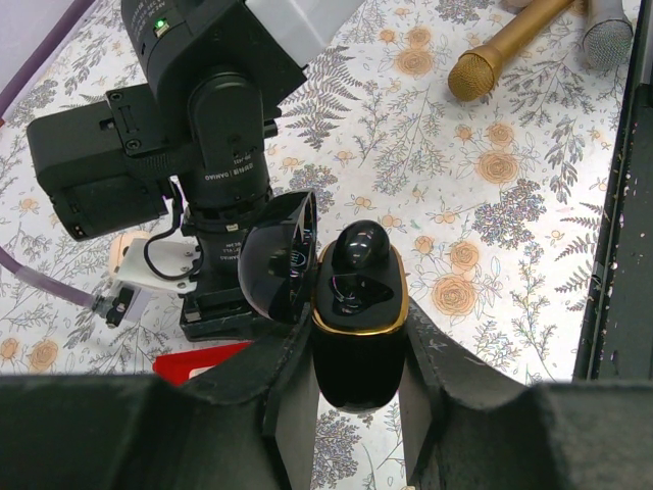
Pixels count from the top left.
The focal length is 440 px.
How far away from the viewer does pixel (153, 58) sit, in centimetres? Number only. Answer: 20
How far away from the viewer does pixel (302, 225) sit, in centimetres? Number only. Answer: 11
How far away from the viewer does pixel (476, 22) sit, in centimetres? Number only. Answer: 52
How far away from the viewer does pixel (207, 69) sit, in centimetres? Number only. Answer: 20
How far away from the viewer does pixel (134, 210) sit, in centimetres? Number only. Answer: 26
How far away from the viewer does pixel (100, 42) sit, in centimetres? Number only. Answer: 62
